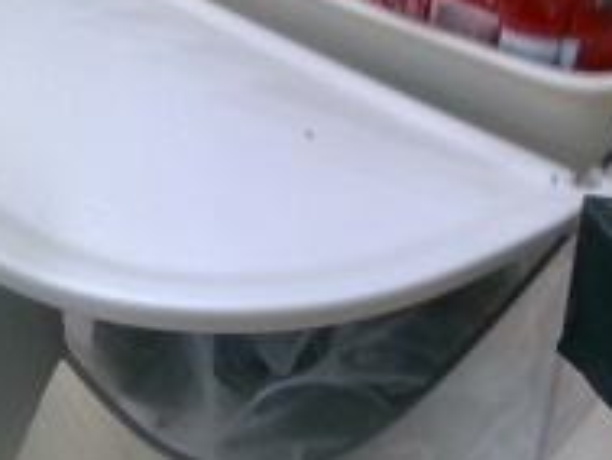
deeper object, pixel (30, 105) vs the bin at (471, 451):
The bin at (471, 451).
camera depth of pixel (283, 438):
12.7 cm.
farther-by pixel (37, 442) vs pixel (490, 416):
9.6 cm.
